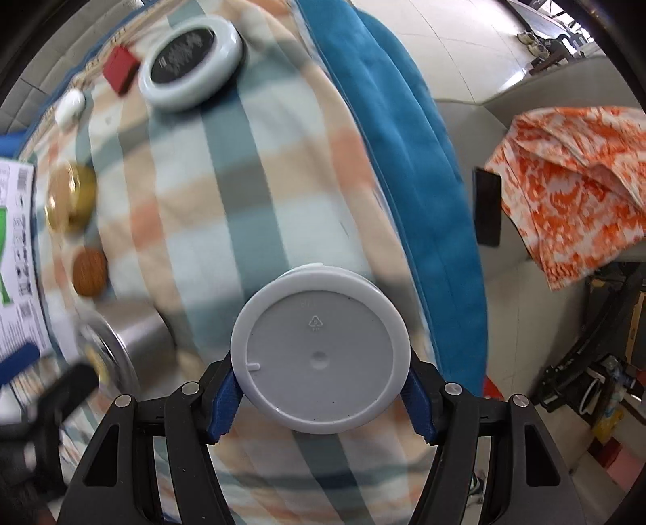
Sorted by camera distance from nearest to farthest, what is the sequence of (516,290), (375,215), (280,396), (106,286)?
(280,396) < (375,215) < (106,286) < (516,290)

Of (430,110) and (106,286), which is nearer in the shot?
(430,110)

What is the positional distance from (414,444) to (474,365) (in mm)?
73

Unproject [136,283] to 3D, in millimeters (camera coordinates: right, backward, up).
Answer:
(-127, -138, -6)

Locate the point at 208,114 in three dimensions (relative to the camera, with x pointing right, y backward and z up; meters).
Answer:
(-0.069, -0.120, 0.099)

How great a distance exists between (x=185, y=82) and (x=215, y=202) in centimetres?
8.0

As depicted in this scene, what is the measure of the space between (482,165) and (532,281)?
0.835 meters

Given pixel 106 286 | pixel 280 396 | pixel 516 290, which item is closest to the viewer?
pixel 280 396

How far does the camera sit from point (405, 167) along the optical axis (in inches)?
4.54

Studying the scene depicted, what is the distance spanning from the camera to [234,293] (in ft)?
0.441

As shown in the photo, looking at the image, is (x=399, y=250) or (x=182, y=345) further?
(x=182, y=345)

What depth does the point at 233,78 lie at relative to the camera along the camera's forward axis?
0.374 feet

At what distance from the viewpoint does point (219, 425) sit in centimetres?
7.0

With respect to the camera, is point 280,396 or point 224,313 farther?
point 224,313

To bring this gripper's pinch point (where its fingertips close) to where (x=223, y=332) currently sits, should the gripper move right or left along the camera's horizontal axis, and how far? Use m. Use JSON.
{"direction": "left", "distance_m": 0.059}

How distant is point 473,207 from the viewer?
1.356 ft

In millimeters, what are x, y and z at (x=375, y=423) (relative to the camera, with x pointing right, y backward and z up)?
(36, -140, -97)

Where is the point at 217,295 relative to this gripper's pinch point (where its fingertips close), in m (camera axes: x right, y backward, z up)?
(-0.060, -0.006, 0.024)

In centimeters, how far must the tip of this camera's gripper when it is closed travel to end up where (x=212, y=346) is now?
6.9

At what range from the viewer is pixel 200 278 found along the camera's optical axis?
0.442ft

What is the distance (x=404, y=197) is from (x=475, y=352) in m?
0.112

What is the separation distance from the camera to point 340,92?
108 mm

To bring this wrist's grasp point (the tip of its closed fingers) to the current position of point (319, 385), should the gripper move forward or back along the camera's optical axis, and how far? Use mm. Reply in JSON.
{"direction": "back", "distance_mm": 42}

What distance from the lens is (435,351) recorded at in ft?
0.440

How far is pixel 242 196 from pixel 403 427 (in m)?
0.179

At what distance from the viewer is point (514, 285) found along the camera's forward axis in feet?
2.787

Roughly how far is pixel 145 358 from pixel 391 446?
174 millimetres
